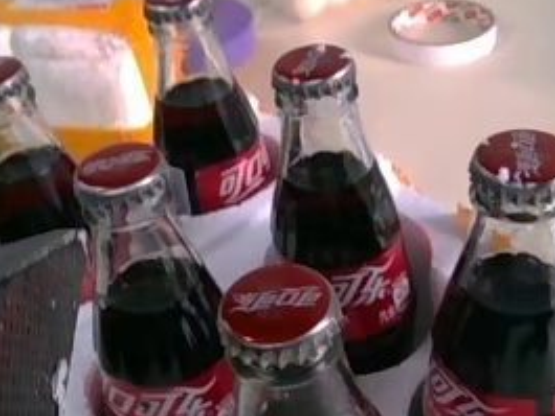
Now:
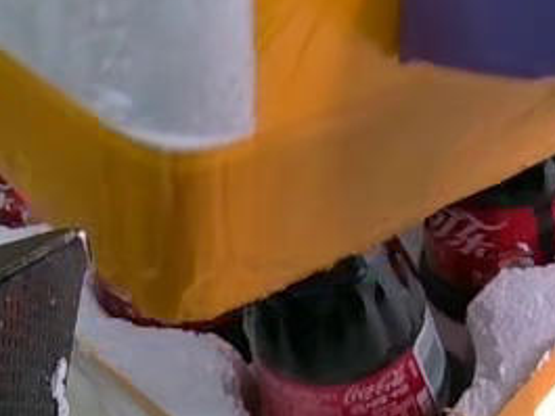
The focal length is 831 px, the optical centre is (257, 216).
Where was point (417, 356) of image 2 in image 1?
out of view
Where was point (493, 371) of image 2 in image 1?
out of view
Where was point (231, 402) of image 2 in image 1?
out of view
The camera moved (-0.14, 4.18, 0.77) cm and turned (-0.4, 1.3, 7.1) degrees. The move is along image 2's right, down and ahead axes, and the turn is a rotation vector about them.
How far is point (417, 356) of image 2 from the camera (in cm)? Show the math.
In image 1: out of view, so can't triangulate
Depth by eye ≈ 20.4 cm
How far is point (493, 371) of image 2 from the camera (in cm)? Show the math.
In image 1: out of view, so can't triangulate
Depth by eye ≈ 20.8 cm
